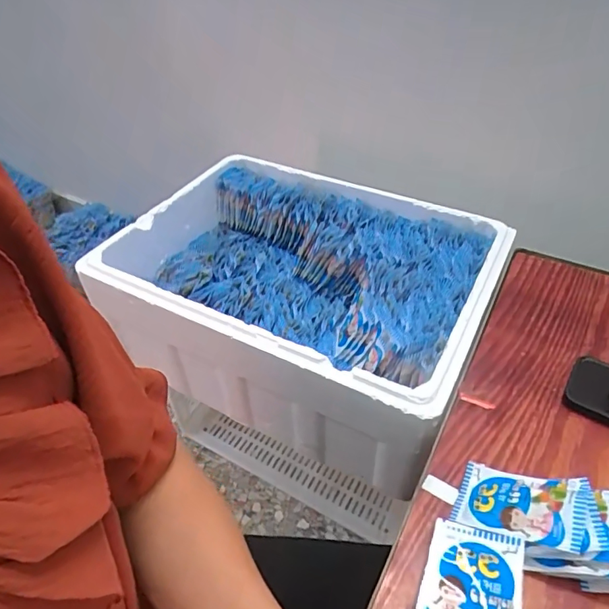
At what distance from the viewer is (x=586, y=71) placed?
0.352 meters

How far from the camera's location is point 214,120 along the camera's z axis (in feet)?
3.114

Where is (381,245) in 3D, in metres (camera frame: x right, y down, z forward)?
(0.128, -0.097, 0.770)

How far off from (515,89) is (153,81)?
0.861 meters

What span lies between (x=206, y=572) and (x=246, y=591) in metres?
0.031

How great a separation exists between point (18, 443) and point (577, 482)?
433 mm

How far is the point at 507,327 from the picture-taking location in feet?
2.024

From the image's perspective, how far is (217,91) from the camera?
35.08 inches

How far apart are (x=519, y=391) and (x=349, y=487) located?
25.55 inches

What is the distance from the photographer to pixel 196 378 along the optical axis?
28.48 inches

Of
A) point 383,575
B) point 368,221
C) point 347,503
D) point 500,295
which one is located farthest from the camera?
point 347,503

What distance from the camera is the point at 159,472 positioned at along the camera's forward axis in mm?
334

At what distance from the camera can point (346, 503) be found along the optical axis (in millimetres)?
1075

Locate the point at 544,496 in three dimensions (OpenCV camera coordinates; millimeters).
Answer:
(210, 168, 408)

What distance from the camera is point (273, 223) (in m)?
0.891

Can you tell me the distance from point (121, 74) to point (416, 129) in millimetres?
759

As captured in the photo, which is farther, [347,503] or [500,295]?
[347,503]

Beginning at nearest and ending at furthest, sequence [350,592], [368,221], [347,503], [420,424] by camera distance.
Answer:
[420,424] < [350,592] < [368,221] < [347,503]

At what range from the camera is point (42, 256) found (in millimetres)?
222

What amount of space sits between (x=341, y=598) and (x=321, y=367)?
0.306 m

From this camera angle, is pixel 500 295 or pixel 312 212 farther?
pixel 312 212

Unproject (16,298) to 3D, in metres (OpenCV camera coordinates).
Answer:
(-0.129, -0.003, 0.209)

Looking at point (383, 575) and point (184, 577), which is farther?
point (383, 575)
